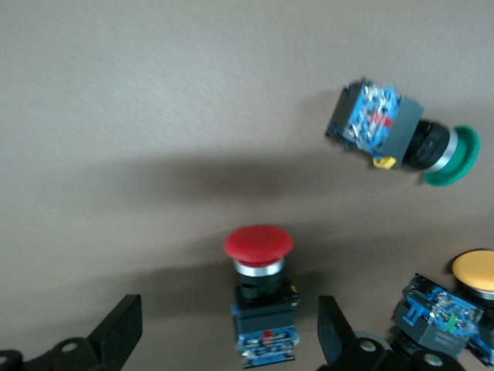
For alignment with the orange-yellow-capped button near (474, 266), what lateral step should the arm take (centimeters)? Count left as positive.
-16.3
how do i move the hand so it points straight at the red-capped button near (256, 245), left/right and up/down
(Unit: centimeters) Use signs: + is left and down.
[-1.4, -3.0]
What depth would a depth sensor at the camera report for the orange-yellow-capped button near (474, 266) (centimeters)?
20.1
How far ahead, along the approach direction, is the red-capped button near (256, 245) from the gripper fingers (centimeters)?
0.7
